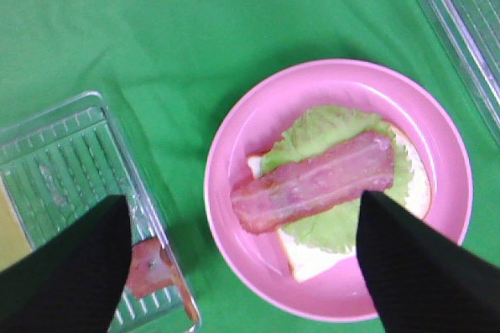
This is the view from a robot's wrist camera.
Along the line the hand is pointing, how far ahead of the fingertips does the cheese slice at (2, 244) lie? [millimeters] 171 mm.
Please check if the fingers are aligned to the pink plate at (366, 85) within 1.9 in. No.
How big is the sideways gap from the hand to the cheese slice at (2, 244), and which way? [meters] 0.185 m left to line up with the cheese slice at (2, 244).
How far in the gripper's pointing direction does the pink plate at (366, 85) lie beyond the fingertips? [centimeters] Around 22.9 cm forward.
